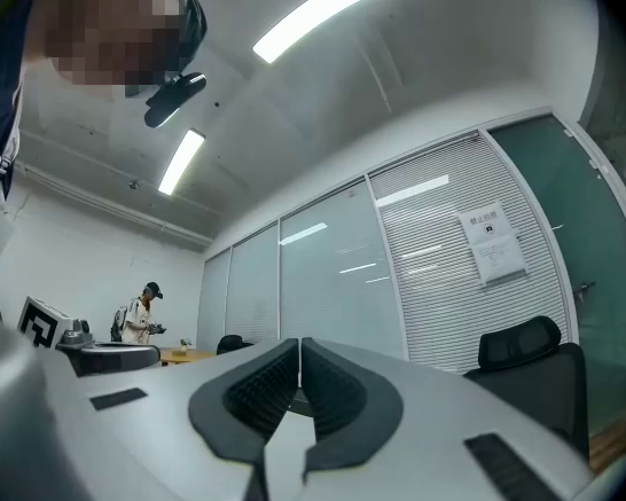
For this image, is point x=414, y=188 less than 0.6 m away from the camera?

no

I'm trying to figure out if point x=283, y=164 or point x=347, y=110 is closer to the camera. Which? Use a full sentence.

Of point x=283, y=164 and point x=347, y=110, nearest the camera position is point x=347, y=110.

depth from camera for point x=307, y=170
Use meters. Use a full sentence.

Point x=307, y=170 appears at a camera distance of 2.08 m.

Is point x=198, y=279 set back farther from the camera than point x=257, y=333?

yes

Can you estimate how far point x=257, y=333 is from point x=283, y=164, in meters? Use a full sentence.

The 3D distance between point x=283, y=164 and point x=257, y=333 comes to 2.37 m.

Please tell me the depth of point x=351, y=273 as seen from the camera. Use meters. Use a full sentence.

In this image, the depth of point x=351, y=273 is roughly 1.36 m.

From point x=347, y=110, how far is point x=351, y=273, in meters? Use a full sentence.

The straight-line distance between point x=347, y=110 and point x=351, y=273 is 2.16 m.

